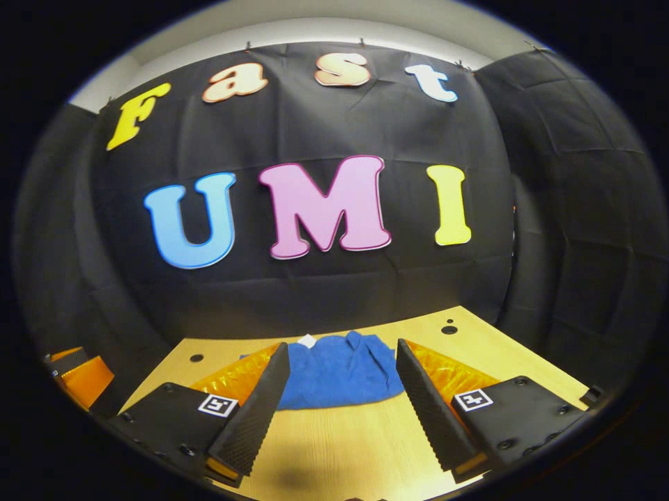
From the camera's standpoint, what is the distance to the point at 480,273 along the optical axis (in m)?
0.765

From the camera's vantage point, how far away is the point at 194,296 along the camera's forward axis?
0.641 m

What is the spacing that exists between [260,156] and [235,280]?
1.438 ft

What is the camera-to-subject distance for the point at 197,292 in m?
0.639

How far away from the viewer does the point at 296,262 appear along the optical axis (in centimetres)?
66.3

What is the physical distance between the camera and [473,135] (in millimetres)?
637

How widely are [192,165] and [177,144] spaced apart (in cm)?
13.2

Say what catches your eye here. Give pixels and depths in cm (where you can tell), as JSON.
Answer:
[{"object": "blue garment", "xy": [336, 374], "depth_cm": 51.2}, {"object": "table", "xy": [339, 452]}]

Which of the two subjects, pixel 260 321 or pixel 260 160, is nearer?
pixel 260 160

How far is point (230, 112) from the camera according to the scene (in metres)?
0.543

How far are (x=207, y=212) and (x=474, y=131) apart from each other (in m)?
1.019

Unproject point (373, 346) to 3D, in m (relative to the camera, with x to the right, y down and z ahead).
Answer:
(0.121, 0.332, 0.621)

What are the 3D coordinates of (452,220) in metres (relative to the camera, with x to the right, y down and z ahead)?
(0.410, -0.119, 0.696)

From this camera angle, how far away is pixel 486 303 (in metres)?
0.810

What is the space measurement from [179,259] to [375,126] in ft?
2.609

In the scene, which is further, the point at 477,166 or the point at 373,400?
the point at 477,166

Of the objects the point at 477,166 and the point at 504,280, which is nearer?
the point at 477,166

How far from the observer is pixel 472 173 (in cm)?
66.9
